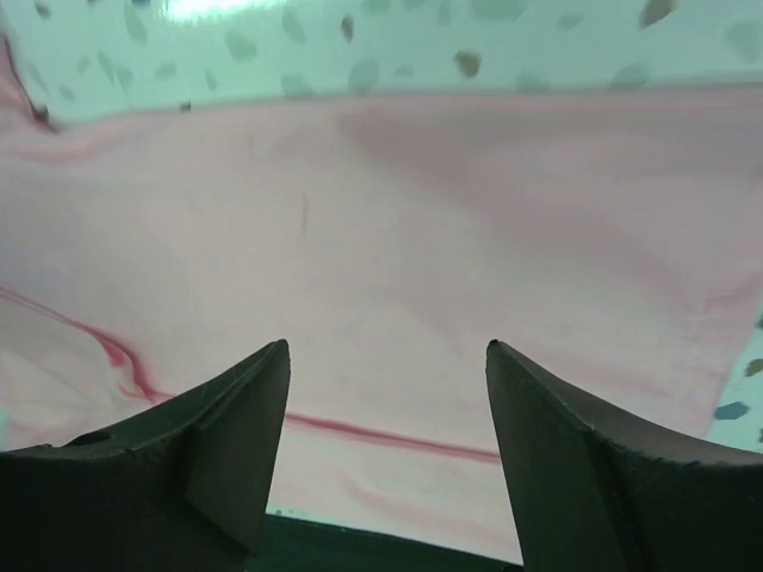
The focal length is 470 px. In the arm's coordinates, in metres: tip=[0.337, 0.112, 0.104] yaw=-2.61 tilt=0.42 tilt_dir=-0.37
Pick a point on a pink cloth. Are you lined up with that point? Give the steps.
Pink cloth: at (388, 235)
Where the gripper would land: (440, 230)
Gap right in the picture ≈ -0.026 m
Gap up in the picture ≈ -0.005 m
Picture right, in the arm's axes = (cos(yaw), sin(yaw)) = (cos(-2.61), sin(-2.61)) = (-0.862, -0.507)
Picture up, in the arm's axes = (-sin(yaw), cos(yaw)) = (0.507, -0.862)
Move = gap right · picture right + gap up · picture up = -0.026 · (-0.862, -0.507) + (-0.005) · (0.507, -0.862) = (0.020, 0.017) m
Target = tip + move = (0.337, 0.112) + (0.020, 0.017) = (0.357, 0.129) m
Distance to move = √(0.020² + 0.017²) = 0.026 m
Lined up (within 0.02 m)? 0.026 ≥ 0.02, so no
